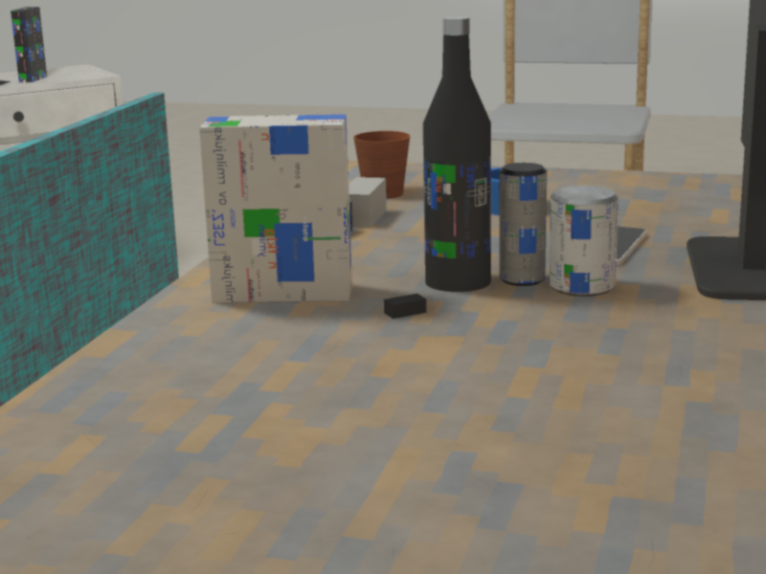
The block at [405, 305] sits 1.35m from the camera.
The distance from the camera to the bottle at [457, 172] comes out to 1.39m.
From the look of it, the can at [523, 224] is 1.42m from the camera.
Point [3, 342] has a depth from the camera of 1.73m.
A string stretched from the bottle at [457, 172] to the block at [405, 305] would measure 0.16m.
